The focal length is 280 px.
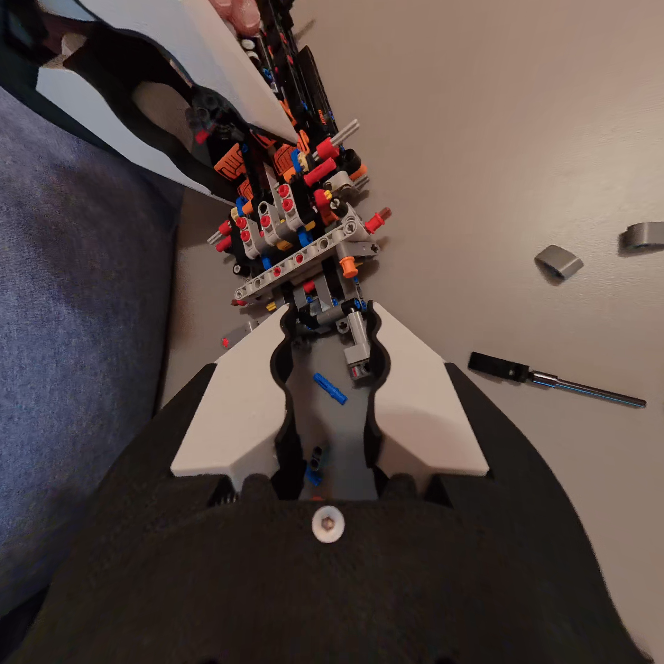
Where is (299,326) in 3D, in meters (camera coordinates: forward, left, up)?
(0.160, 0.019, 0.003)

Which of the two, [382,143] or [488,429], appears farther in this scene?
[382,143]

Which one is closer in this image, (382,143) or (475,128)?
(475,128)

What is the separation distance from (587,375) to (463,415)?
7.8 cm

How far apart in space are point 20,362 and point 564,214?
0.28 meters

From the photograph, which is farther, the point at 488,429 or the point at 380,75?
the point at 380,75

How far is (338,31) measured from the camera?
171 mm

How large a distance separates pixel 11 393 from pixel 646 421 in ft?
0.99

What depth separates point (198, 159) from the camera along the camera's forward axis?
18.2 centimetres

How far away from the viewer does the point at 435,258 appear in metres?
0.14

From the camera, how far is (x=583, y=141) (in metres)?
0.12

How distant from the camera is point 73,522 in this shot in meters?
0.20

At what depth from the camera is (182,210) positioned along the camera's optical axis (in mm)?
237

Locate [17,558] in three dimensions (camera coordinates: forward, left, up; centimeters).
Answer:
(17.6, 19.9, -14.3)

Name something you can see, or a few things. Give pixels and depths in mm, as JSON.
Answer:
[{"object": "black-handled axle", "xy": [553, 380], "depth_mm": 113}, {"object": "grey linkage", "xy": [356, 341], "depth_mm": 139}, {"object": "loose blue pin", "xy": [330, 388], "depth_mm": 160}]

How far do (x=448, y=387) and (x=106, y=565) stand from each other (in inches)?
3.33

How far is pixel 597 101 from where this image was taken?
4.47 inches

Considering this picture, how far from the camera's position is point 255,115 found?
13.4cm
